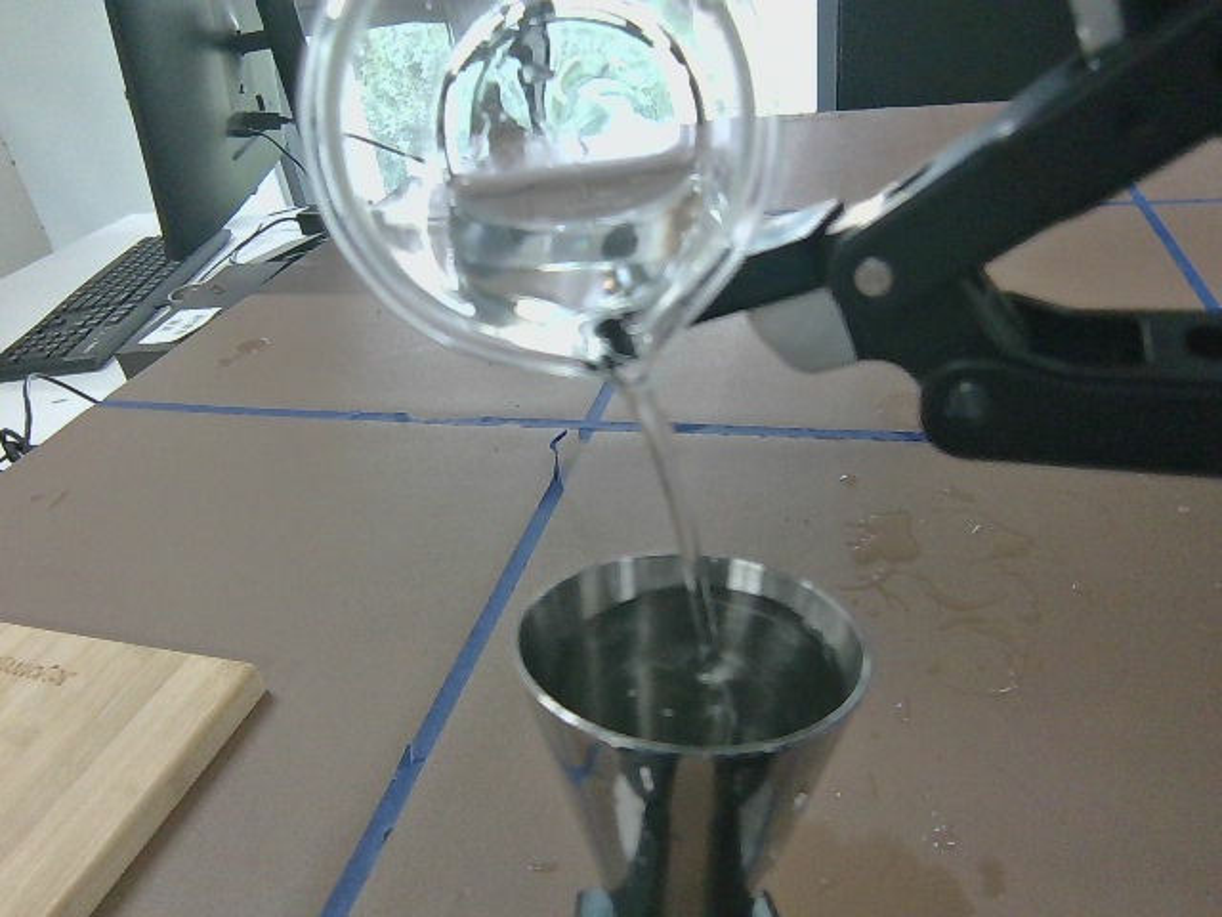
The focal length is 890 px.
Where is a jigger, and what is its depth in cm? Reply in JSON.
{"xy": [608, 660], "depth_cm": 13.7}
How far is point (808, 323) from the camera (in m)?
0.125
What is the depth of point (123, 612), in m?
0.468
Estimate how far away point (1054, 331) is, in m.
0.116
